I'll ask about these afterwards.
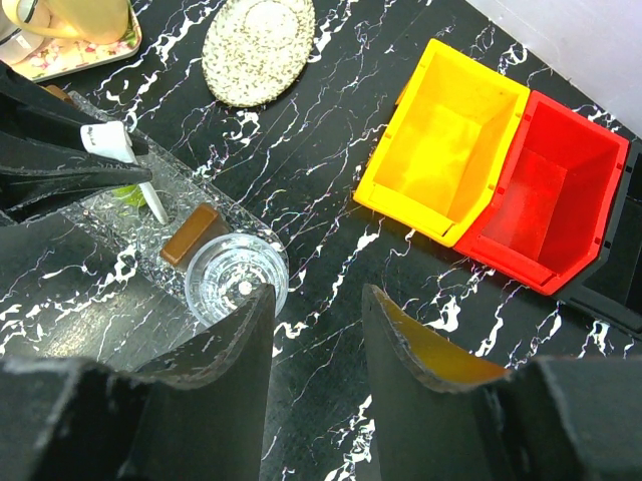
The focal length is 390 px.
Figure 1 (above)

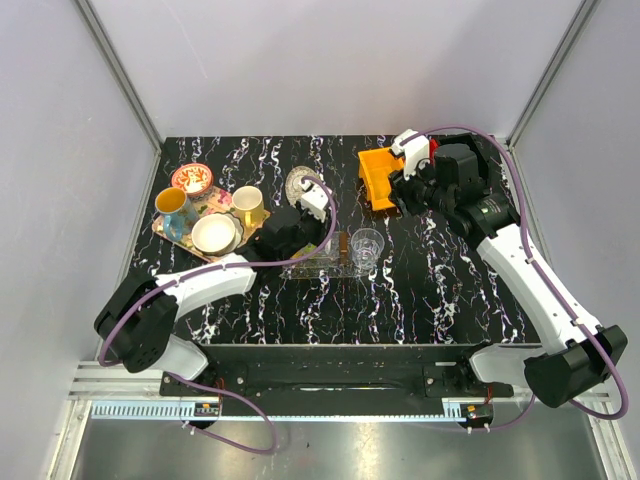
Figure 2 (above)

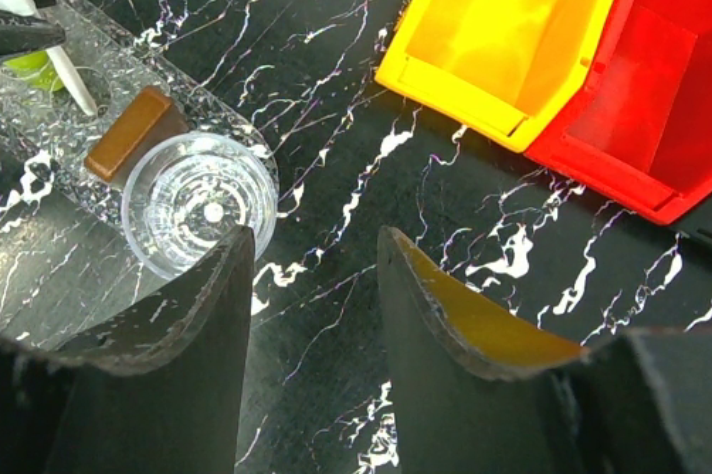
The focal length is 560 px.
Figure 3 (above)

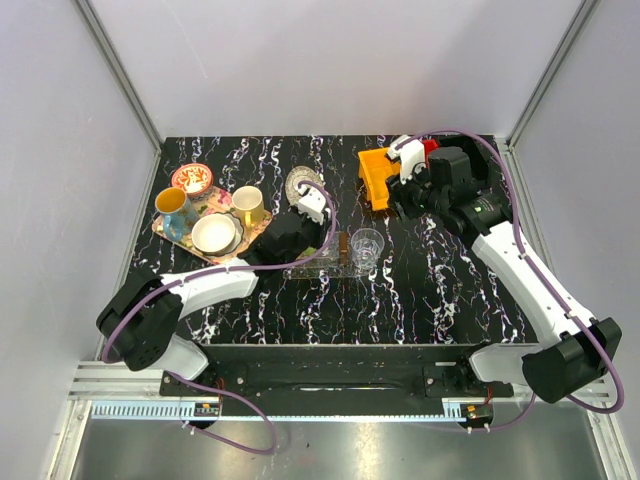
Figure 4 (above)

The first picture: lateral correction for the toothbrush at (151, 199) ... left
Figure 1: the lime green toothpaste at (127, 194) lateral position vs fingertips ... left by 180 mm
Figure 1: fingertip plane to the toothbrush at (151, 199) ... 142 mm
